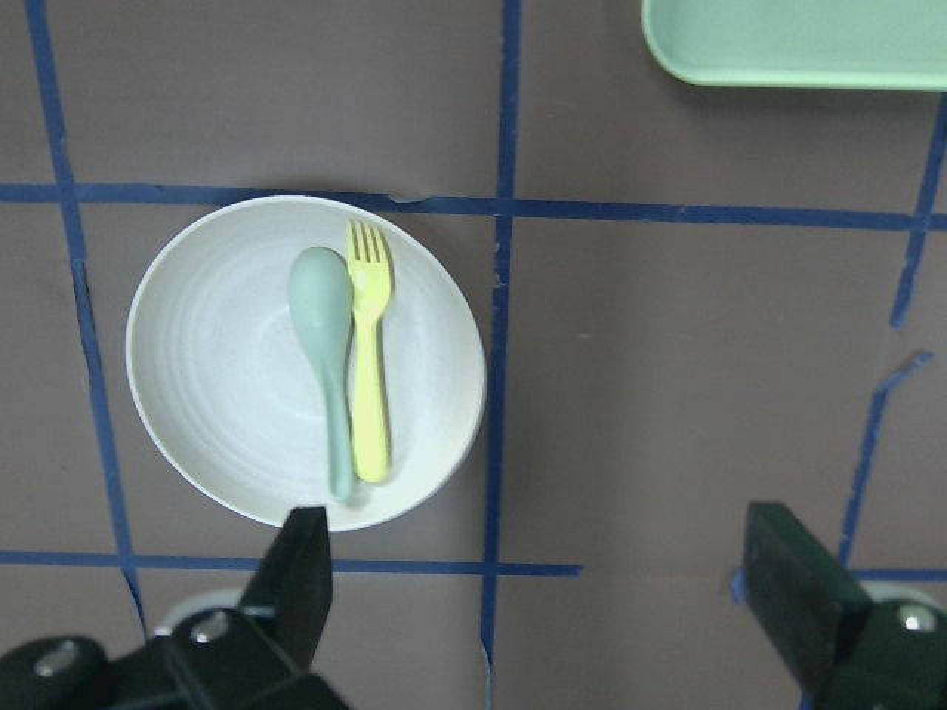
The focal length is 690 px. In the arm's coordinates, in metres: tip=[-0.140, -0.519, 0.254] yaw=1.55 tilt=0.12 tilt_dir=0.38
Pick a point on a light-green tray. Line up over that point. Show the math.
Light-green tray: at (718, 43)
Spot straight below the gripper: (494, 283)
Offset right in the picture ~ 0.119 m
Offset up in the picture ~ 0.127 m
Picture right, in the arm's axes = (cos(yaw), sin(yaw)) = (cos(1.55), sin(1.55)) = (0.021, 1.000)
Picture up, in the arm's axes = (-sin(yaw), cos(yaw)) = (-1.000, 0.021)
Move = offset right * picture right + offset up * picture up = 0.119 * (0.021, 1.000) + 0.127 * (-1.000, 0.021) = (-0.125, 0.122) m
Target = tip + move = (-0.140, -0.519) + (-0.125, 0.122) = (-0.265, -0.397) m
Length of the move = sqrt((-0.125)**2 + 0.122**2) = 0.175 m
Lined up to begin with (within 0.02 m)? 0.175 >= 0.02, so no
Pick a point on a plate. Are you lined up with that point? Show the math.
Plate: at (222, 380)
Spot straight below the gripper: (494, 283)
Offset right in the picture ~ -0.164 m
Offset up in the picture ~ -0.054 m
Picture right, in the arm's axes = (cos(yaw), sin(yaw)) = (cos(1.55), sin(1.55)) = (0.021, 1.000)
Picture up, in the arm's axes = (-sin(yaw), cos(yaw)) = (-1.000, 0.021)
Move = offset right * picture right + offset up * picture up = -0.164 * (0.021, 1.000) + (-0.054) * (-1.000, 0.021) = (0.051, -0.165) m
Target = tip + move = (-0.140, -0.519) + (0.051, -0.165) = (-0.089, -0.684) m
Length of the move = sqrt(0.051**2 + (-0.165)**2) = 0.173 m
Lined up (within 0.02 m)? 0.173 >= 0.02, so no
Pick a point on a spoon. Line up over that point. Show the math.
Spoon: at (320, 287)
Spot straight below the gripper: (494, 283)
Offset right in the picture ~ -0.098 m
Offset up in the picture ~ 0.004 m
Picture right, in the arm's axes = (cos(yaw), sin(yaw)) = (cos(1.55), sin(1.55)) = (0.021, 1.000)
Picture up, in the arm's axes = (-sin(yaw), cos(yaw)) = (-1.000, 0.021)
Move = offset right * picture right + offset up * picture up = -0.098 * (0.021, 1.000) + 0.004 * (-1.000, 0.021) = (-0.006, -0.098) m
Target = tip + move = (-0.140, -0.519) + (-0.006, -0.098) = (-0.146, -0.617) m
Length of the move = sqrt((-0.006)**2 + (-0.098)**2) = 0.098 m
Lined up to begin with (within 0.02 m)? 0.098 >= 0.02, so no
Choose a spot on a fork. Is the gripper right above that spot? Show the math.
Fork: at (370, 269)
Spot straight below the gripper: (494, 283)
Offset right in the picture ~ -0.069 m
Offset up in the picture ~ 0.013 m
Picture right, in the arm's axes = (cos(yaw), sin(yaw)) = (cos(1.55), sin(1.55)) = (0.021, 1.000)
Picture up, in the arm's axes = (-sin(yaw), cos(yaw)) = (-1.000, 0.021)
Move = offset right * picture right + offset up * picture up = -0.069 * (0.021, 1.000) + 0.013 * (-1.000, 0.021) = (-0.014, -0.069) m
Target = tip + move = (-0.140, -0.519) + (-0.014, -0.069) = (-0.154, -0.588) m
Length of the move = sqrt((-0.014)**2 + (-0.069)**2) = 0.070 m
Lined up (within 0.02 m)? 0.070 >= 0.02, so no
